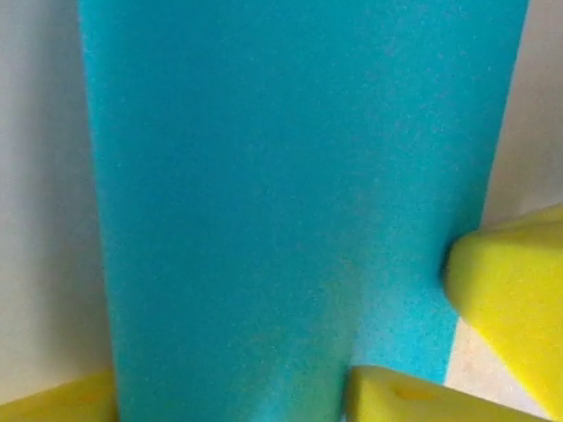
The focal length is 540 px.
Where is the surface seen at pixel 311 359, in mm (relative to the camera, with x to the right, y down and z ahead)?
(5, 24, 91)

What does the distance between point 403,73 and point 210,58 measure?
0.129 feet

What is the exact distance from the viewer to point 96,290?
8.1cm

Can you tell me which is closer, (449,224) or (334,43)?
(334,43)

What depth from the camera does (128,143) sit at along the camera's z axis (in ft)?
0.193

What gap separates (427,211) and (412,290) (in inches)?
0.68

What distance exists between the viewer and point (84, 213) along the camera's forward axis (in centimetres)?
7.6

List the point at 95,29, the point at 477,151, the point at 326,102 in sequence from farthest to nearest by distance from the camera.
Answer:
the point at 477,151 → the point at 326,102 → the point at 95,29

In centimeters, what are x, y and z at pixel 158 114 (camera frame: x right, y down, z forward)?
(-1.4, -1.1, 5.9)

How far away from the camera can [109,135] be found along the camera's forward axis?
0.059 metres

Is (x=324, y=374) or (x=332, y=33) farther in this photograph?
(x=324, y=374)

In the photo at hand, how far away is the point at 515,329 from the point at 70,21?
9.4 cm

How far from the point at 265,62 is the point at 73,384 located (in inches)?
2.21

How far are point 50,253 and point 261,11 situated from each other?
0.146 feet

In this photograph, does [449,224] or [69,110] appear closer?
[69,110]

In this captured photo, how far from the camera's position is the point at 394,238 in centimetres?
10.2

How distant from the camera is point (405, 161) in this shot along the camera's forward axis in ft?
0.317

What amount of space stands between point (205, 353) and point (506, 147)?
8.3 centimetres

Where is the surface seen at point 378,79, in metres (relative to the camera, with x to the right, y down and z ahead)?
(0.015, -0.020, 0.083)

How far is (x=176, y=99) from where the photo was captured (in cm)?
5.9

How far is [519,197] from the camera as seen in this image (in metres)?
0.132

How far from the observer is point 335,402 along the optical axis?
0.334 feet

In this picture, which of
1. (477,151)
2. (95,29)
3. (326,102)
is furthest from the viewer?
(477,151)
